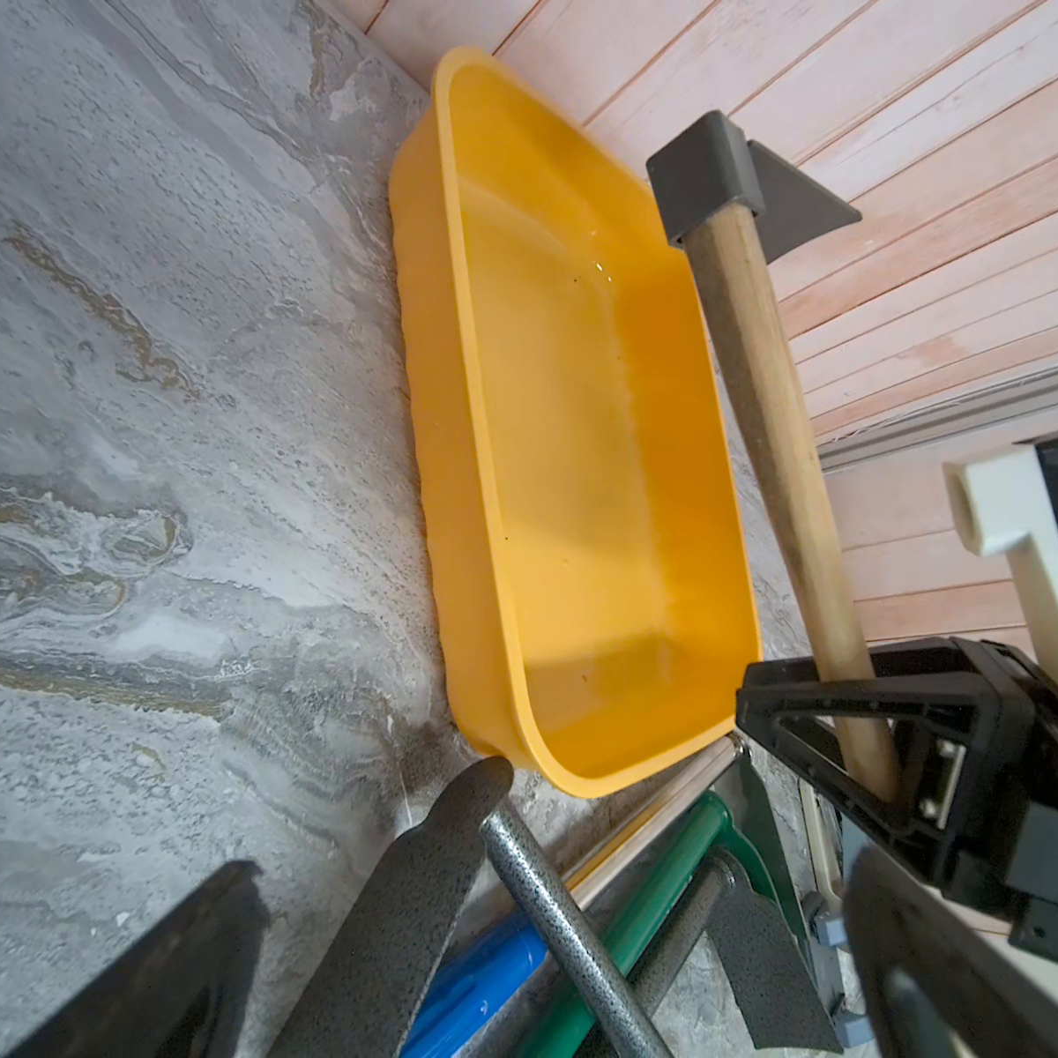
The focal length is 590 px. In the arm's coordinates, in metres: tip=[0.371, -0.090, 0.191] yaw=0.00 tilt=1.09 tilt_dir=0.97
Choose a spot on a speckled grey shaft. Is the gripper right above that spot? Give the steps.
Speckled grey shaft: pixel (540, 894)
Where the gripper would land: (186, 822)
Offset right in the picture ≈ 0.137 m
Offset up in the picture ≈ -0.033 m
Picture right, in the arm's axes = (cos(yaw), sin(yaw)) = (cos(0.00), sin(0.00)) = (1.000, 0.000)
Picture up, in the arm's axes = (-sin(yaw), cos(yaw)) = (0.000, 1.000)
Move = offset right × picture right + offset up × picture up = 0.137 × (1.000, 0.000) + (-0.033) × (0.000, 1.000) = (0.137, -0.033) m
Goal = tip + move = (0.371, -0.090) + (0.137, -0.033) = (0.508, -0.123) m
Distance to move = √(0.137² + (-0.033)²) = 0.141 m
Lined up (within 0.02 m)? 0.141 ≥ 0.02, so no
